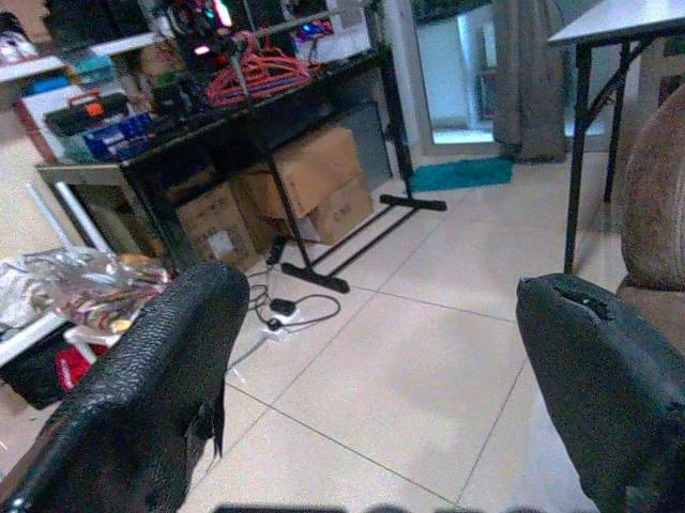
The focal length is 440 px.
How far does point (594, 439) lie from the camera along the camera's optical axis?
7.3 centimetres

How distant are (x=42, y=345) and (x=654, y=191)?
5.420 ft

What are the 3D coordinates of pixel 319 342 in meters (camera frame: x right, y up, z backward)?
(-0.089, -0.272, -1.368)

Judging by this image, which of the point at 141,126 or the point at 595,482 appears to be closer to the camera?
the point at 595,482

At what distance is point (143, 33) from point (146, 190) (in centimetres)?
79.3

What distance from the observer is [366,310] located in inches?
56.70

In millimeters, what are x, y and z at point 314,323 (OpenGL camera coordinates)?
(-112, -226, -1453)

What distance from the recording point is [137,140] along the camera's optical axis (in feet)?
4.504

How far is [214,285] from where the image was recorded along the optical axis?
0.085m

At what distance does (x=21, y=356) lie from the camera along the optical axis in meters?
1.365

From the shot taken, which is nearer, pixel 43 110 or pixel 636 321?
pixel 636 321

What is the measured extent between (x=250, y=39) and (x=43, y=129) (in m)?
0.777

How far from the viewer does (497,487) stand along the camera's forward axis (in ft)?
2.887

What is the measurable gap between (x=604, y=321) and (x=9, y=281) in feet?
5.588

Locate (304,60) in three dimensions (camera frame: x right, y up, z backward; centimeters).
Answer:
(-17.5, 78.3, -175.6)

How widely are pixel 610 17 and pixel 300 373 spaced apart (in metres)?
1.216

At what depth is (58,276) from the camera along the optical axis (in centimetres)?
126.4

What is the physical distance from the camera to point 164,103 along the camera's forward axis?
5.061 ft

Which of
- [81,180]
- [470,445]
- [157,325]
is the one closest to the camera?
[157,325]

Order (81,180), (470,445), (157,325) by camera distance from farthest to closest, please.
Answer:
(81,180), (470,445), (157,325)

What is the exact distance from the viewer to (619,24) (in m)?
0.954

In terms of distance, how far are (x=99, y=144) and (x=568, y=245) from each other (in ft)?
4.836

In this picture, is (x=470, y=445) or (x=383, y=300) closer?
(x=470, y=445)
